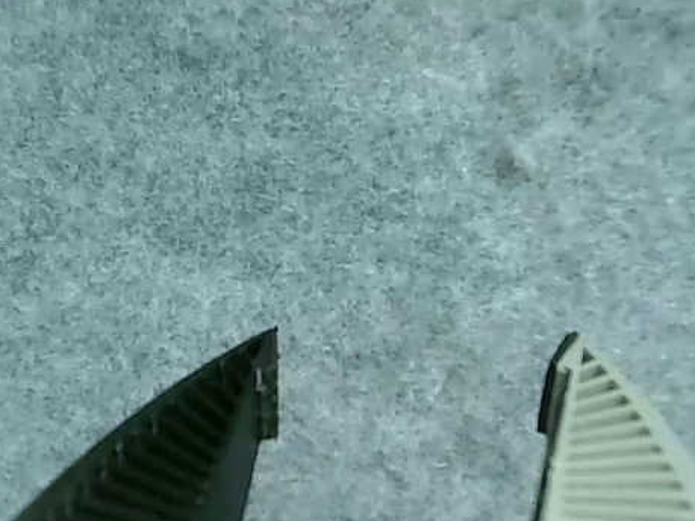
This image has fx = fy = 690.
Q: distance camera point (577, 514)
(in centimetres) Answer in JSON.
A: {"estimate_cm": 9}
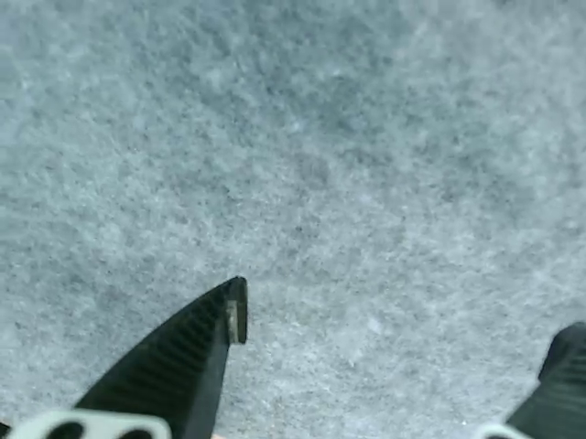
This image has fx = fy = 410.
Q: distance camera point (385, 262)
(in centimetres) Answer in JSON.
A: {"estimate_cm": 14}
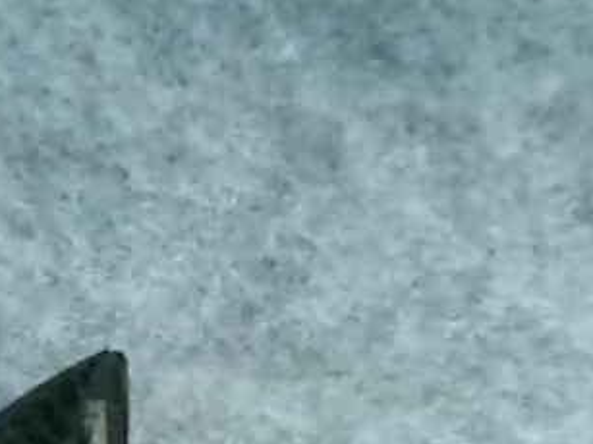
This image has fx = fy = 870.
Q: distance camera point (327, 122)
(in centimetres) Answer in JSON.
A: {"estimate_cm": 13}
